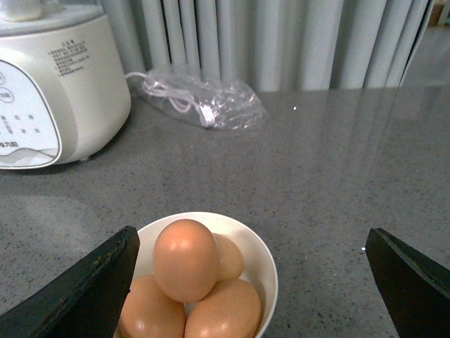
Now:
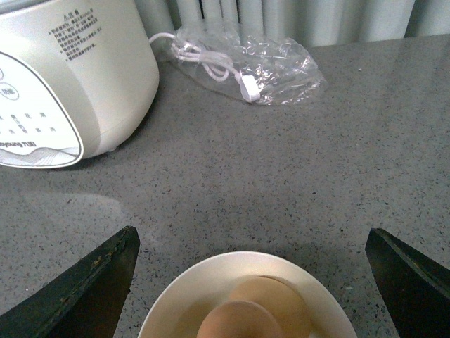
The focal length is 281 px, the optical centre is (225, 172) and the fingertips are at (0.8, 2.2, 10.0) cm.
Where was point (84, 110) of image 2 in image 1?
[67, 117]
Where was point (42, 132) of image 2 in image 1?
[27, 133]
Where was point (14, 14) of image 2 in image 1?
[22, 36]
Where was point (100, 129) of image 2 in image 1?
[78, 135]
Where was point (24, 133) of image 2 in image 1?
[10, 133]
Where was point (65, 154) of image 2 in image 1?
[43, 155]
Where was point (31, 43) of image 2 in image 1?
[33, 59]
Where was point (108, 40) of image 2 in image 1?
[93, 66]
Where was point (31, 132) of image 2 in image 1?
[17, 133]
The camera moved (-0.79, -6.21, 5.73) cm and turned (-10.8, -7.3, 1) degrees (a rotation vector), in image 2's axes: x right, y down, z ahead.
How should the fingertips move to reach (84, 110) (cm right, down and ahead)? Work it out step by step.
In image 1: (67, 117)
Lens distortion: small
Corrected for the turn = (67, 117) rotated by (10.8, 7.3, -1) degrees = (103, 67)
Disparity in y = 67 − 110 = -43 px
Pixels from centre = 67 − 172 = -105 px
Depth = (focal length × move down − pixels from centre × move ahead) / disparity = (281 × (-6.21) − (-105) × 5.73) / (-43) = (-1745.01 − (-601.65)) / (-43) = -1143.36 / (-43) = 26.6 cm
Right of the camera = (x − centre x) × depth / focal length = (84 − 225) × 26.6 / 281 = -13.3 cm
Down from the camera = (y − centre y) × depth / focal length = (110 − 172) × 26.6 / 281 = -5.9 cm
From the fingertips = (right, down, depth) − fingertips = (-13.3, -5.9, 26.6) − (0.8, 2.2, 10.0) = (-14.1, -8.1, 16.6) cm
Would closing now pinch that exact spot? no
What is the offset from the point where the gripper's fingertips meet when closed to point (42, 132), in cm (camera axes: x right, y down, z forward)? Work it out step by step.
In image 1: (27, 133)
Lens distortion: small
Corrected for the turn = (27, 133) rotated by (10.8, 7.3, -1) degrees = (69, 85)
Disparity in y = 85 − 132 = -47 px
Pixels from centre = 85 − 172 = -87 px
Depth = (focal length × move down − pixels from centre × move ahead) / disparity = (281 × (-6.21) − (-87) × 5.73) / (-47) = (-1745.01 − (-498.51)) / (-47) = -1246.5 / (-47) = 26.5 cm
Right of the camera ≈ -17.5 cm
Down from the camera ≈ -3.9 cm
From the fingertips = (right, down, depth) − fingertips = (-17.5, -3.9, 26.5) − (0.8, 2.2, 10.0) = (-18.3, -6.1, 16.5) cm
Would closing now pinch that exact spot? no
